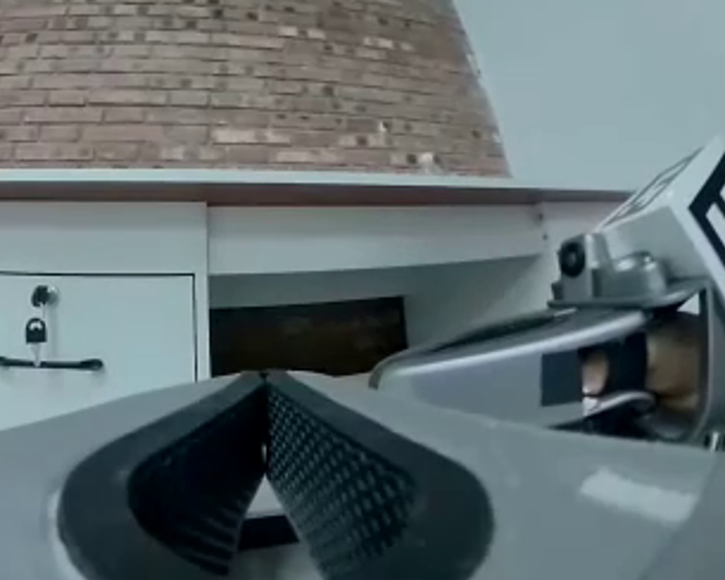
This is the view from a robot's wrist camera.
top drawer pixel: <62, 322>
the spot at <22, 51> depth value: 0.59 meters.
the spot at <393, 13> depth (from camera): 1.18 meters.
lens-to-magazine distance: Not found.
